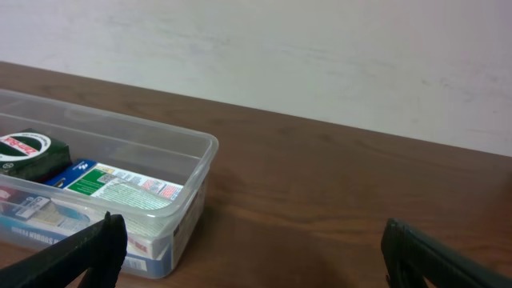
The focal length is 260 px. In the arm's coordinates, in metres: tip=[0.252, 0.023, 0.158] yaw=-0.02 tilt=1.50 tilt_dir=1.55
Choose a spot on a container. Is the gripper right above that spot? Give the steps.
Container: at (164, 151)
Where the gripper would land: below the image
Offset right in the image ≈ -0.102 m
Offset up in the image ≈ 0.201 m
Image right, in the arm's axes = (cos(yaw), sin(yaw)) = (cos(-0.02), sin(-0.02)) = (1.000, -0.020)
Image up, in the arm's axes = (-sin(yaw), cos(yaw)) = (0.020, 1.000)
Move = offset right × image right + offset up × image up = -0.102 × (1.000, -0.020) + 0.201 × (0.020, 1.000) = (-0.098, 0.203) m
New position = tip + move = (0.252, 0.023) + (-0.098, 0.203) = (0.154, 0.226) m
Distance to move = √((-0.098)² + 0.203²) = 0.225 m
Lined up (within 0.02 m)? 0.225 ≥ 0.02, so no
